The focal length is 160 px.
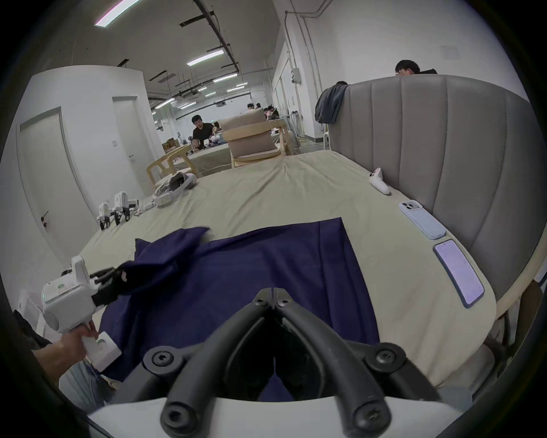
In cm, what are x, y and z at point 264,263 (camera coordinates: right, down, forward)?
(-1.9, 8.9, 32.1)

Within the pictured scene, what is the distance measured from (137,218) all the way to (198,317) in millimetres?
851

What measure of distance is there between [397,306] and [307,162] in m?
0.76

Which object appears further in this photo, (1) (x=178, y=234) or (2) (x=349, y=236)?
(1) (x=178, y=234)

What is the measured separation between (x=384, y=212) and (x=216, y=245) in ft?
1.47

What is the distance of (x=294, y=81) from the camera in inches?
112.79

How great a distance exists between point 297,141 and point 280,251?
1.95 meters

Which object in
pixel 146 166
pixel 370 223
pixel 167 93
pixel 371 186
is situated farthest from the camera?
pixel 167 93

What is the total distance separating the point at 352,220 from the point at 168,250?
460mm

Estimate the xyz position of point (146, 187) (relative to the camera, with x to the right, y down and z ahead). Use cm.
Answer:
(-251.5, -63.8, 253.7)

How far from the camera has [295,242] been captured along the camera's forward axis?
34.7cm

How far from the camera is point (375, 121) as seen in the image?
0.43m

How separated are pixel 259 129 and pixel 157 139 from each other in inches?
130.75

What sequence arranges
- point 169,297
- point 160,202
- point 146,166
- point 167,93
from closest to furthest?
1. point 169,297
2. point 160,202
3. point 146,166
4. point 167,93

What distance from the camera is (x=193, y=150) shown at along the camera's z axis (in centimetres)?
272.5

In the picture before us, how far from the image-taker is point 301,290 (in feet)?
0.85

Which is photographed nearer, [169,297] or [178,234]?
[169,297]

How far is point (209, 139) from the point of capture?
2.63 meters

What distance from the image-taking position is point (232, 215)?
1.649ft

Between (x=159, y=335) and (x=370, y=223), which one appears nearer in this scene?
(x=159, y=335)

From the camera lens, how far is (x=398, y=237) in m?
0.30

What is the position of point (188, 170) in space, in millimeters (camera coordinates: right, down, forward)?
(-891, -515, 1497)

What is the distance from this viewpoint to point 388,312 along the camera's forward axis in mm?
185
